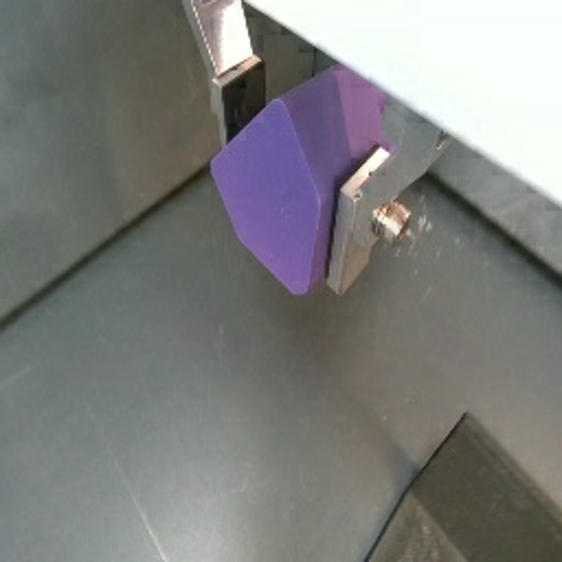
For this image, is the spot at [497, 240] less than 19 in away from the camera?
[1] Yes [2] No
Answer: 1
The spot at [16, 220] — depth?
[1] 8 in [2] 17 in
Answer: 1
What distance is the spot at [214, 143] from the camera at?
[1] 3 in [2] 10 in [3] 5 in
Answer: 2
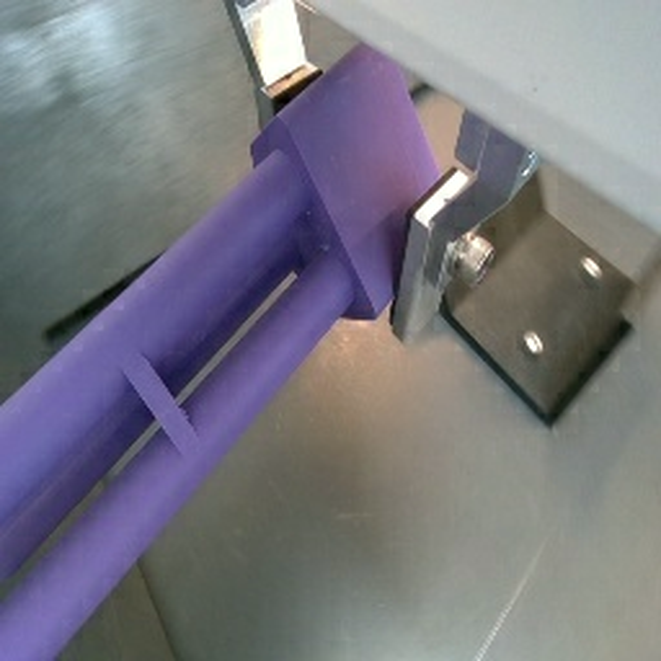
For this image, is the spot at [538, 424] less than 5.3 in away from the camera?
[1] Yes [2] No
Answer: 2
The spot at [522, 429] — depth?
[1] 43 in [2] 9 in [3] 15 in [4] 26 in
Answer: 2
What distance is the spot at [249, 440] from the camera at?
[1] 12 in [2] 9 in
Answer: 2
